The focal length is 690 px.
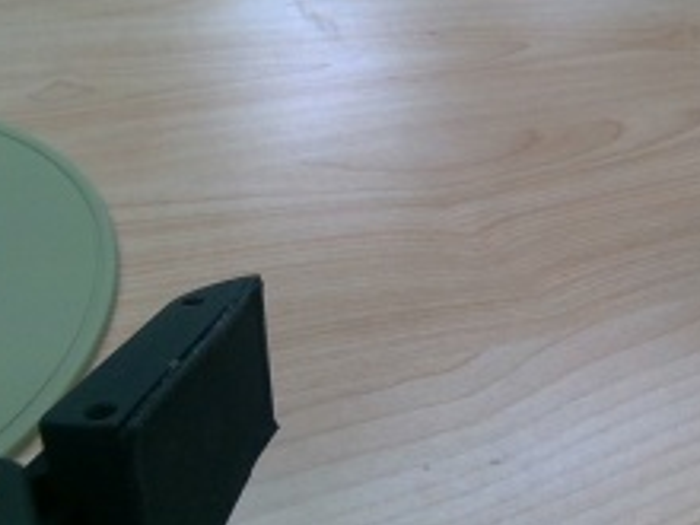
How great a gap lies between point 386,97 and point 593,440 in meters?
0.164

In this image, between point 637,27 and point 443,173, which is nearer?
point 443,173

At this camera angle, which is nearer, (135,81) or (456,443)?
(456,443)

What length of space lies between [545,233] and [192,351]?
0.188 meters

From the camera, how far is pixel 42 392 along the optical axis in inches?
7.70

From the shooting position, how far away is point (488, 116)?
0.285 meters

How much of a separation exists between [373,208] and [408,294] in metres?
0.039

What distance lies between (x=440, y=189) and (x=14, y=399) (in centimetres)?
14.8

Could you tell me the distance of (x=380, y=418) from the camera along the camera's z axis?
0.647 ft

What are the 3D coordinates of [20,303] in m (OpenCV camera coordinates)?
(-0.091, 0.012, 0.213)

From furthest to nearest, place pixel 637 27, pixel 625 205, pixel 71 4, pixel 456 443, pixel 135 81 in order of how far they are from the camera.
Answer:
pixel 637 27
pixel 71 4
pixel 135 81
pixel 625 205
pixel 456 443

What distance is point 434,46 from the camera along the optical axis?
1.033 feet

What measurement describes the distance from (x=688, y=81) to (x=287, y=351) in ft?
0.783

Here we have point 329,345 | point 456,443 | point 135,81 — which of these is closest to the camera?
point 456,443

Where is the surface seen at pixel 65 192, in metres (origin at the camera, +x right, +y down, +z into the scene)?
(-0.090, -0.022, 0.242)

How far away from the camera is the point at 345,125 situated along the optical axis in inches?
10.86

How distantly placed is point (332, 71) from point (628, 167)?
0.427ft

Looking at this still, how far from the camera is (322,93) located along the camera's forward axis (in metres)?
0.287

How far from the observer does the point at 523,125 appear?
0.283 meters

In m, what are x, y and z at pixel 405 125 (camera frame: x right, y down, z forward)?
(0.023, -0.055, 0.278)

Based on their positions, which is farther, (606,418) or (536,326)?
(536,326)

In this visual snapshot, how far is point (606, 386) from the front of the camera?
0.205m

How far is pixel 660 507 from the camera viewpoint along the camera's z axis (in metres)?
0.180
